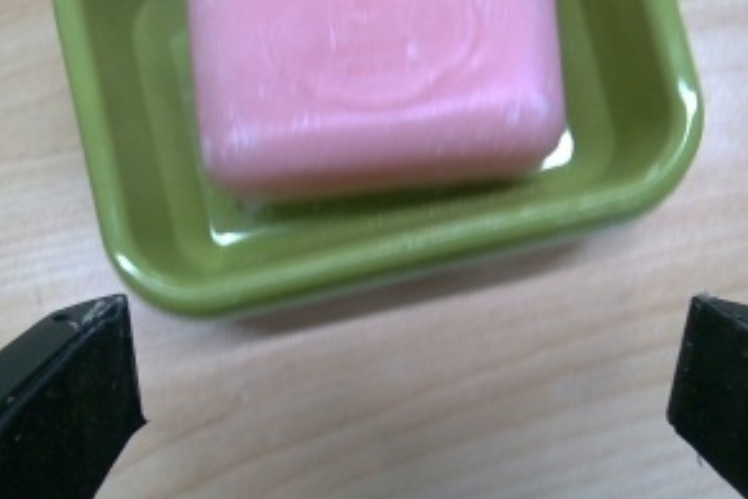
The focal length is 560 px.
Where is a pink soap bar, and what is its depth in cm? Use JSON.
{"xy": [367, 95], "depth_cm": 11.1}
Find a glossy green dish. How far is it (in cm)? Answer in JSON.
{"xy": [208, 275], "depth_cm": 12.0}
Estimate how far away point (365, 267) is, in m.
0.118
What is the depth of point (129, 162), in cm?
12.3
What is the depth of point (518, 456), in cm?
14.5
